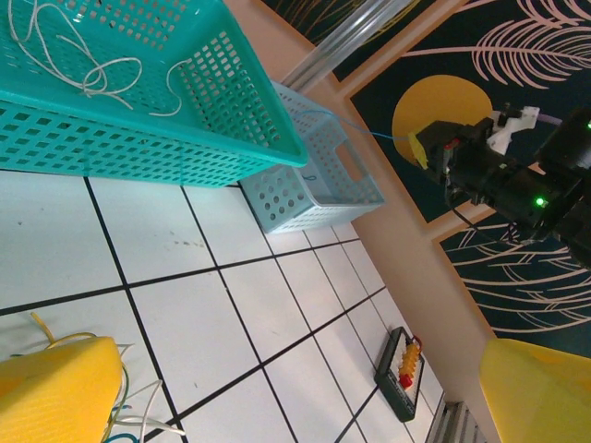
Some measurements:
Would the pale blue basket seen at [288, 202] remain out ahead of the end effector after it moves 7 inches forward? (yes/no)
Yes.
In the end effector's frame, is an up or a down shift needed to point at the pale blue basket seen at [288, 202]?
Down.
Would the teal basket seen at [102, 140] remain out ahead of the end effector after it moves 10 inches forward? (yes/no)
No.
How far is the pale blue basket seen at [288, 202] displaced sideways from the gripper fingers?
0.4 inches left.
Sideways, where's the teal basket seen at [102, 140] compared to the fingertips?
5.0 inches left.
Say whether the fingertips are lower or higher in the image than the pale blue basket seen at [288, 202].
Lower.
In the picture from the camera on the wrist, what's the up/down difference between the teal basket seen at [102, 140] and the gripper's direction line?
0.6 inches up.
